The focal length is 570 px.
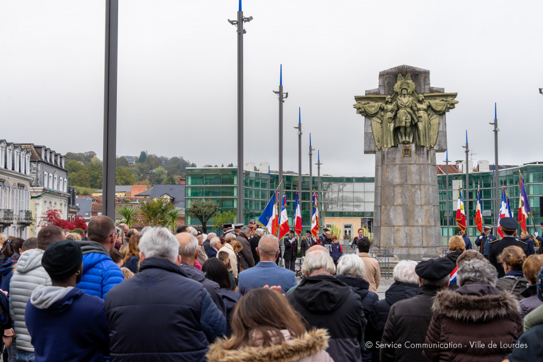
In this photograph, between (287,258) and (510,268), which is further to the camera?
(287,258)

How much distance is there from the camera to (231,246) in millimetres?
11164

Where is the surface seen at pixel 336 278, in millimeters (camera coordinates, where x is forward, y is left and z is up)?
(5098, -584, -873)

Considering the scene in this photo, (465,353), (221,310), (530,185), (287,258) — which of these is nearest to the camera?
(465,353)

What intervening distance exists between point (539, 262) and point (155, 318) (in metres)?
3.40

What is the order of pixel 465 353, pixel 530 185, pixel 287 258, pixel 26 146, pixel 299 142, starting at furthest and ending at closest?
1. pixel 530 185
2. pixel 26 146
3. pixel 299 142
4. pixel 287 258
5. pixel 465 353

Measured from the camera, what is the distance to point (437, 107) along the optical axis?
22.0 meters

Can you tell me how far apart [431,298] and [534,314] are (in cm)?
147

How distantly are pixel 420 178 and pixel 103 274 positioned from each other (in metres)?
18.8

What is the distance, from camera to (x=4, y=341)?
18.6ft

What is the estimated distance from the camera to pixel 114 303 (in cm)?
388

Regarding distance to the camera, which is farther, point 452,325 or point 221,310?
point 221,310

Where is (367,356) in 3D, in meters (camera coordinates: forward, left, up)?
(5.60, -0.94, -1.74)

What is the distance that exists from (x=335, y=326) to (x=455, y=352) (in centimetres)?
89

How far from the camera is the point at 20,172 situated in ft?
189

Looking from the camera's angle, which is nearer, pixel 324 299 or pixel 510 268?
pixel 324 299

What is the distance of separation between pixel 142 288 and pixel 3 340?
2730 millimetres

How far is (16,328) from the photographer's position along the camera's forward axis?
5.10m

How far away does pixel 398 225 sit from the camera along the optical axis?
72.5 feet

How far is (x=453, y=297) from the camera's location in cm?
399

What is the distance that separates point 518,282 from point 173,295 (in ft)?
12.6

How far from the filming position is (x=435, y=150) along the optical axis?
22.4 meters

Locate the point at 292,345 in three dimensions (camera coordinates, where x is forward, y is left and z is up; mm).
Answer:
(2762, -102, -801)
